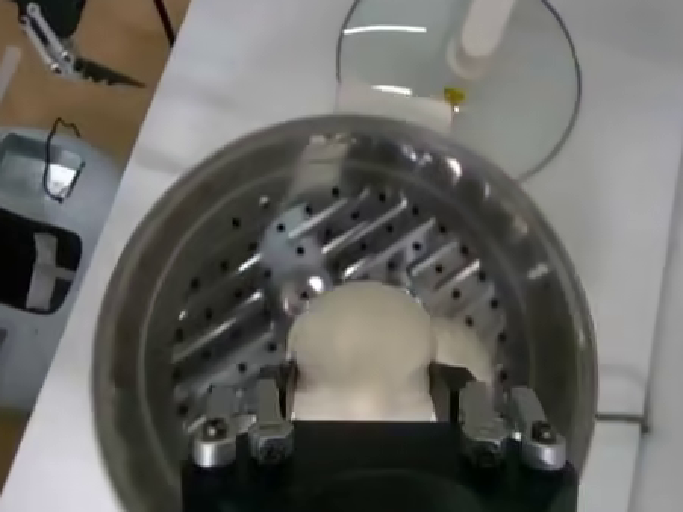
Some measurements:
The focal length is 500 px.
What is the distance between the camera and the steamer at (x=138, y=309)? 30.8 cm
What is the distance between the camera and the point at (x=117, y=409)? 28.2 cm
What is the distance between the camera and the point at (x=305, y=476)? 14.0 cm
